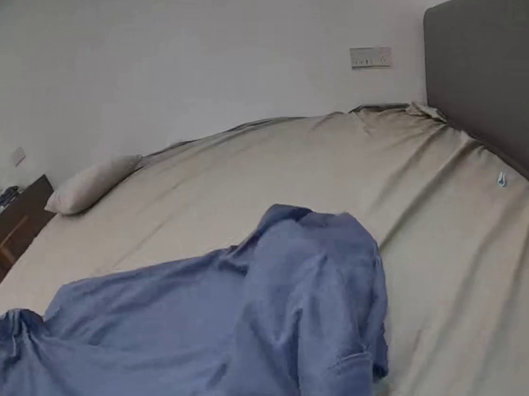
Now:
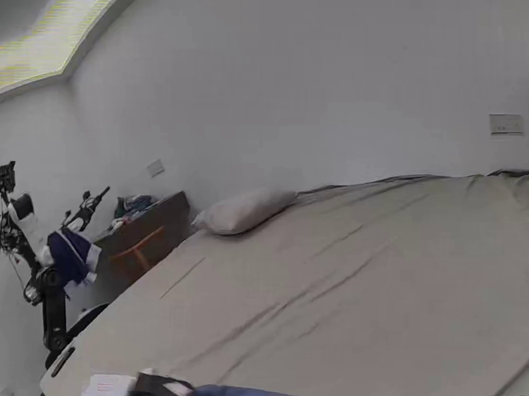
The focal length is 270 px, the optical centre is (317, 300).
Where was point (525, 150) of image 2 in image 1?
[393, 83]
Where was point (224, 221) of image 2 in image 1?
[66, 201]
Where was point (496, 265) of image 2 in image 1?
[303, 200]
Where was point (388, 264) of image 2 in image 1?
[185, 218]
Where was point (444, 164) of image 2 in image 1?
[298, 105]
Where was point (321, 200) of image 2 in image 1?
[164, 160]
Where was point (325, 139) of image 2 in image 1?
[171, 95]
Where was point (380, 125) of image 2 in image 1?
[227, 72]
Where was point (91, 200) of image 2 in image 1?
out of view
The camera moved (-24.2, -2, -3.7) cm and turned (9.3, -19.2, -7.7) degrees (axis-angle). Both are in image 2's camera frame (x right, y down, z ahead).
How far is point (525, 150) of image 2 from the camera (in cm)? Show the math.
Match in image 1: (393, 83)
Lens distortion: too large to triangulate
Estimated depth ≈ 91.6 cm
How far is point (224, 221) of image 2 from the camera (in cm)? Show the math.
Match in image 1: (66, 201)
Lens distortion: too large to triangulate
Estimated depth ≈ 109.8 cm
